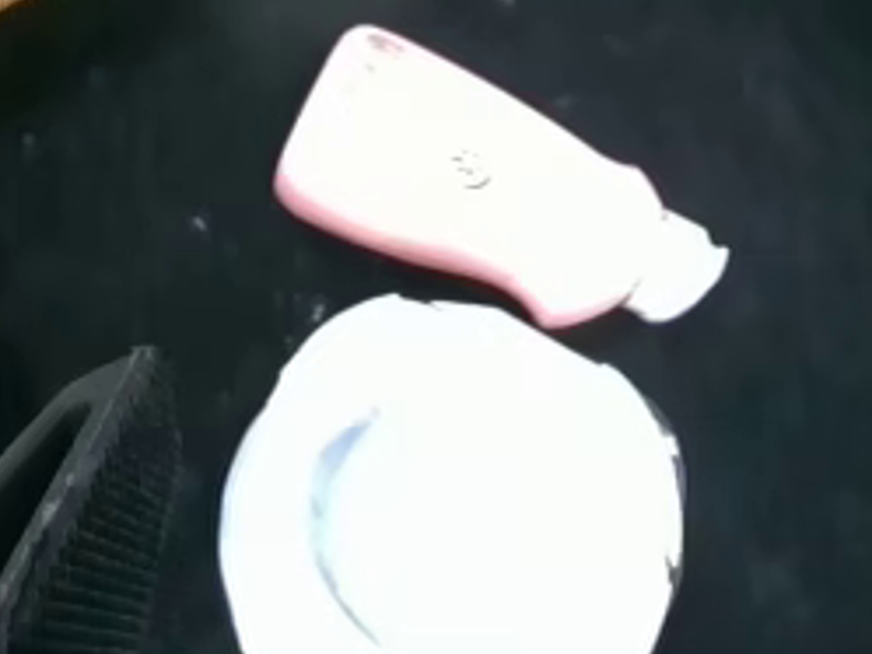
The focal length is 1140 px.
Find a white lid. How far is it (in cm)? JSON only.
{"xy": [453, 571], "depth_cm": 24.1}
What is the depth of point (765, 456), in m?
0.31
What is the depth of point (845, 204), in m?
0.35
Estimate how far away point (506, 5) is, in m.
0.33
